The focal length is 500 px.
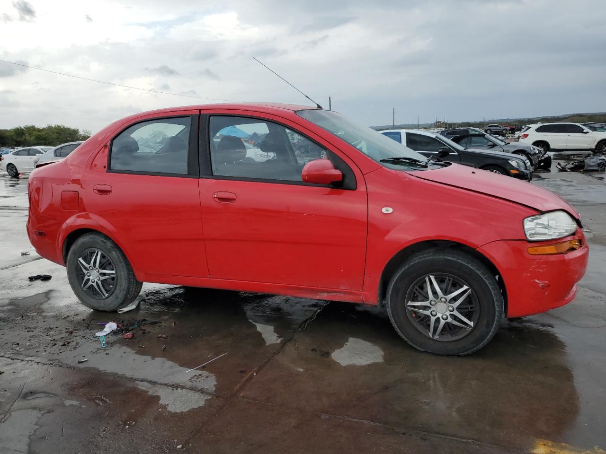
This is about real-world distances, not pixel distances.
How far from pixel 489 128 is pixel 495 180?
2335 inches

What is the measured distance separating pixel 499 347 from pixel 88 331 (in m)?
3.27

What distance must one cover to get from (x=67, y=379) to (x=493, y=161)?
1064cm

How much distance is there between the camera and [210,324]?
4.23 meters

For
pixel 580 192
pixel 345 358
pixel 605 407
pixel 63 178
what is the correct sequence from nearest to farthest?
pixel 605 407, pixel 345 358, pixel 63 178, pixel 580 192

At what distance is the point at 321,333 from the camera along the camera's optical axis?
396cm

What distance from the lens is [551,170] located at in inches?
753

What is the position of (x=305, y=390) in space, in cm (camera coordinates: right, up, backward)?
(1, -101, -310)

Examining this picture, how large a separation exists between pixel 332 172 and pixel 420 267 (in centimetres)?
88

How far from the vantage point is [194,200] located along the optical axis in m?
3.91

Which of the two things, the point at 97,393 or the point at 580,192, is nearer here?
the point at 97,393

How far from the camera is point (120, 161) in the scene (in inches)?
170

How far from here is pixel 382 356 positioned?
351 centimetres

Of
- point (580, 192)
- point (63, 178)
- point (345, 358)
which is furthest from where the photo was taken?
point (580, 192)

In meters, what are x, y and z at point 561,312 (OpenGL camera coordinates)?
(2.18, -0.73, -4.25)

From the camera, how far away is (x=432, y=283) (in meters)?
3.41

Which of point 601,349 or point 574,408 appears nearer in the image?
point 574,408

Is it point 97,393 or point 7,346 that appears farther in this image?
point 7,346

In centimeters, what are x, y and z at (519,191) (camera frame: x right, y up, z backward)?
(154, 25, -358)

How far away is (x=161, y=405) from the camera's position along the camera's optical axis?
2.99 metres

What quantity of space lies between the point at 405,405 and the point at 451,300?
2.76ft

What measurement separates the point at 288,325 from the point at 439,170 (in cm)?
174

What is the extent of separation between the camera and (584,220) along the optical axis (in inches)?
332
